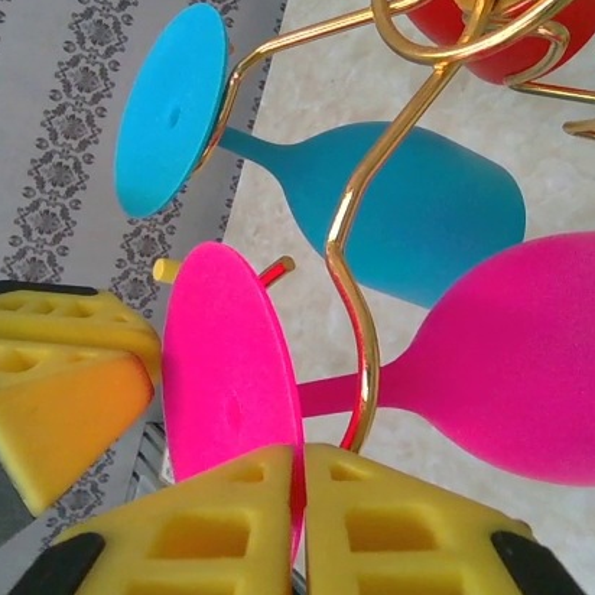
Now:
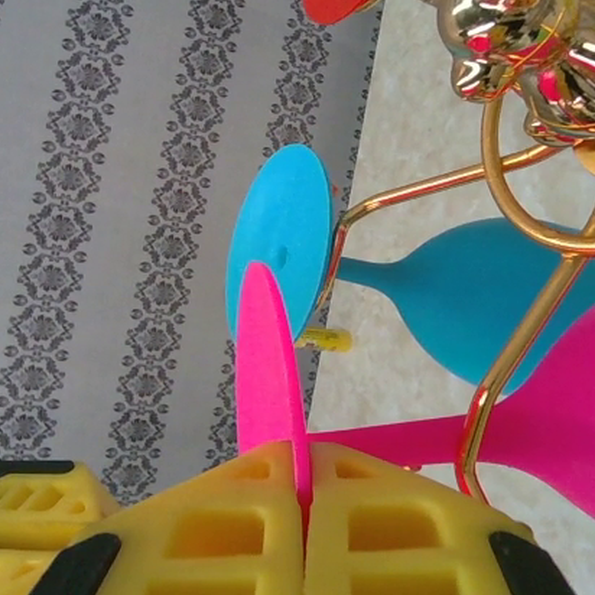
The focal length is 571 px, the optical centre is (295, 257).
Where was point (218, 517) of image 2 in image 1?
on the gripper
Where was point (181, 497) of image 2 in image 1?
on the gripper
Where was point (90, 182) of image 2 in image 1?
out of view
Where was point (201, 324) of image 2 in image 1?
[85, 259]
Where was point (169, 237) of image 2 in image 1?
[57, 164]
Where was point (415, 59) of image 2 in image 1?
[324, 13]
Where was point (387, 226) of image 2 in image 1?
hidden
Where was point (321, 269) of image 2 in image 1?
[213, 108]
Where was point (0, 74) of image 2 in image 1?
out of view
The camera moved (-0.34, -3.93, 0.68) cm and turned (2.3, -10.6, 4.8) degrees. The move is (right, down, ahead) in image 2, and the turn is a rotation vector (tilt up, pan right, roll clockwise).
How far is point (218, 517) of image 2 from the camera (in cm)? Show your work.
Match in image 1: it moves with the camera, so can't triangulate
Depth by eye ≈ 7.0 cm
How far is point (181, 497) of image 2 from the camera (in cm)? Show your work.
Match in image 1: it moves with the camera, so can't triangulate
Depth by eye ≈ 7.2 cm
